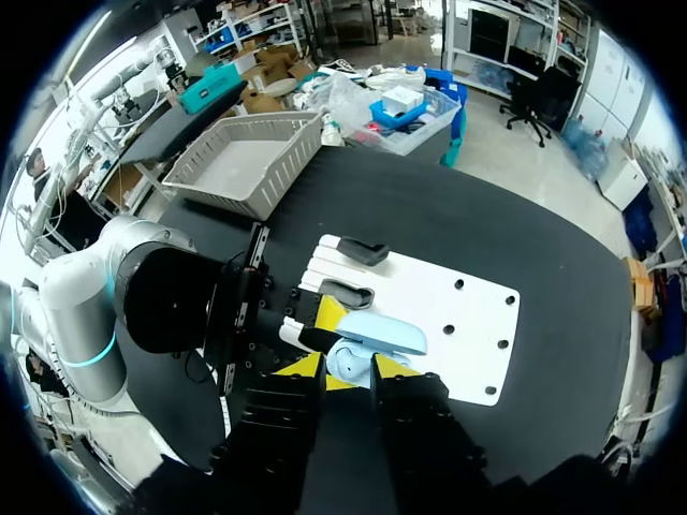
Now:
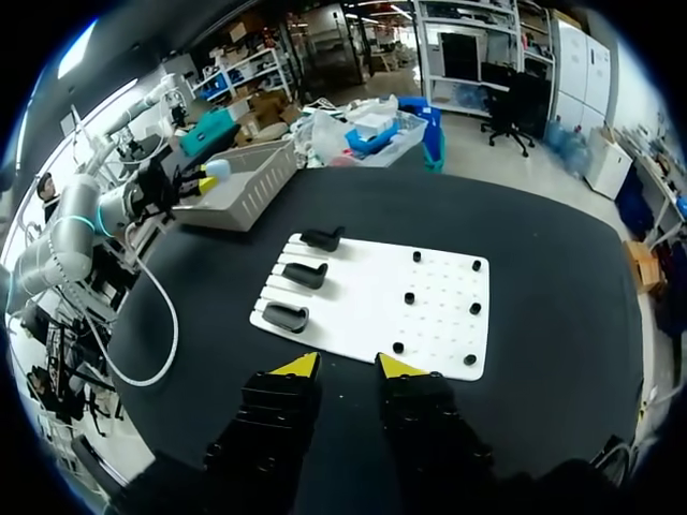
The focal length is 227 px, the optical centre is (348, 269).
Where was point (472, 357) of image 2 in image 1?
[493, 389]
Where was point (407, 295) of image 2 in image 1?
[447, 327]
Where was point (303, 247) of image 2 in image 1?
[337, 254]
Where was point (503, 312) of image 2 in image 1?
[525, 348]
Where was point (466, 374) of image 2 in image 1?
[484, 401]
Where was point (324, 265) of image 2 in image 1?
[370, 291]
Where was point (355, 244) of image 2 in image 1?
[397, 259]
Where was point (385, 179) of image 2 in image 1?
[425, 178]
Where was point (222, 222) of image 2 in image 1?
[237, 209]
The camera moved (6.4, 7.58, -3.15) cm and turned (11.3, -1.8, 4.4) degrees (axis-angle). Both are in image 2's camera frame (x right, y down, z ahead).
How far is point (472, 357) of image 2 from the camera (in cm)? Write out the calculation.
Same point in image 1: (493, 389)
Lens distortion: too large to triangulate
Estimated depth ~ 19.7 cm
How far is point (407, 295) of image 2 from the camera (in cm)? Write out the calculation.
Same point in image 1: (447, 327)
Lens distortion: too large to triangulate
Estimated depth ~ 25.3 cm
